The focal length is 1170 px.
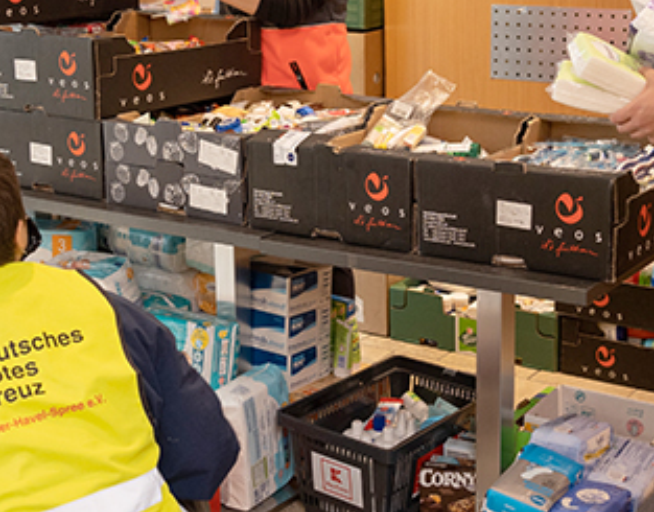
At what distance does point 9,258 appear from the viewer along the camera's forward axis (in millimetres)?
1797

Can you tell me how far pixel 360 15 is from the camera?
4.82m

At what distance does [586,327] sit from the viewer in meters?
4.00

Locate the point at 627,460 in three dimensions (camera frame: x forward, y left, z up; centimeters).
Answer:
(269, -68, -46)

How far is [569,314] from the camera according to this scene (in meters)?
4.02

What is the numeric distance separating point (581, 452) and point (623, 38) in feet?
6.80

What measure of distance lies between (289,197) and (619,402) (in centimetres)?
101

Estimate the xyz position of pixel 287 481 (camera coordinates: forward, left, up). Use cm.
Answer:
(318, 10, -60)

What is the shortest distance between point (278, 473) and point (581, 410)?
81cm

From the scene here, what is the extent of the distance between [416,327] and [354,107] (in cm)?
145

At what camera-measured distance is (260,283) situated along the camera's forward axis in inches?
125

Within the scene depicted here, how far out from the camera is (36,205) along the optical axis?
3181 millimetres

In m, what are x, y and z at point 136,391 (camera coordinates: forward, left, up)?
(1.75, 0.28, -0.20)

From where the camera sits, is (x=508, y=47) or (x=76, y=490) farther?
(x=508, y=47)

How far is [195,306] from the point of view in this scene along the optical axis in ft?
11.1

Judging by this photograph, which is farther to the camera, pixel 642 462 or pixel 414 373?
pixel 414 373

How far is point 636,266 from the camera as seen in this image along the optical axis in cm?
237

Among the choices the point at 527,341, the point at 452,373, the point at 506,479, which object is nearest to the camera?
the point at 506,479

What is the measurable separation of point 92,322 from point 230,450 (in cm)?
36

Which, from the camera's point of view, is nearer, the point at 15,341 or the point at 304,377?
the point at 15,341

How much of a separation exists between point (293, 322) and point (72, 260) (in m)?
0.71

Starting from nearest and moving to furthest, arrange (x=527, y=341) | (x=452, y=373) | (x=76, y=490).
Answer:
1. (x=76, y=490)
2. (x=452, y=373)
3. (x=527, y=341)

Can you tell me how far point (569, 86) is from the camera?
2.17 m
